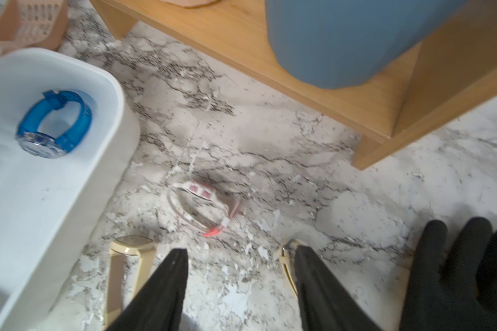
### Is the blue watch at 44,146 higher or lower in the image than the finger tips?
higher

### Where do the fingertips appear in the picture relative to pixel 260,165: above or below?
below

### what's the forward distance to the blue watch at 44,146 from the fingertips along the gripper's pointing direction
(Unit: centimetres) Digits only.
12.8

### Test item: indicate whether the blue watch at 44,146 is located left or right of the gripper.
left

